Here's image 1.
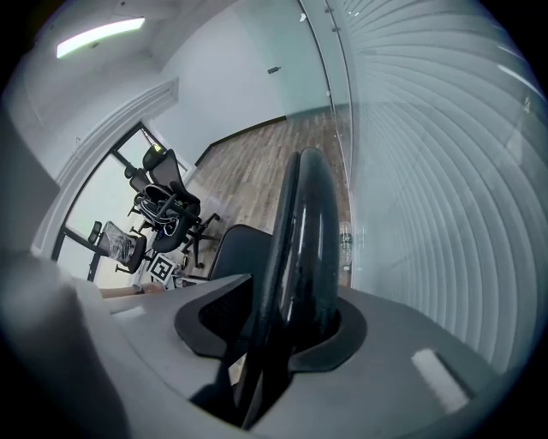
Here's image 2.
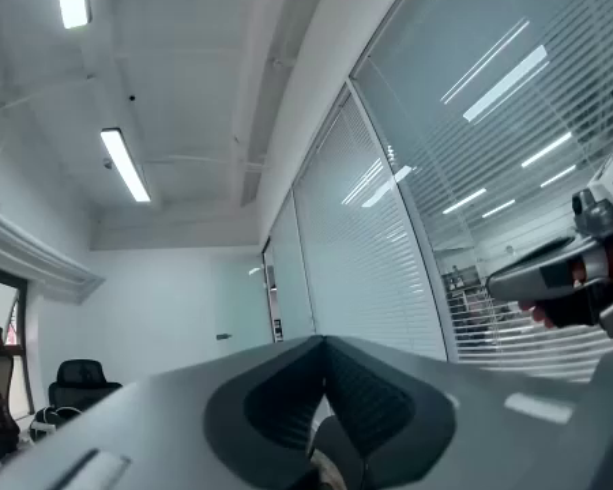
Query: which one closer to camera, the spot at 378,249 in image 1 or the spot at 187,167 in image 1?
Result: the spot at 378,249 in image 1
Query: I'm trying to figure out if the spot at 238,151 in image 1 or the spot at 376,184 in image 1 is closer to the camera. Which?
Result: the spot at 376,184 in image 1
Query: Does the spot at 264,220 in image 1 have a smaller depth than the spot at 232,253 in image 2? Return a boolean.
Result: true
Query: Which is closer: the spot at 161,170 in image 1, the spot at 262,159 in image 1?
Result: the spot at 161,170 in image 1
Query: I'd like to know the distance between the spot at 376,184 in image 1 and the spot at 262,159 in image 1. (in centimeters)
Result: about 156.9 cm
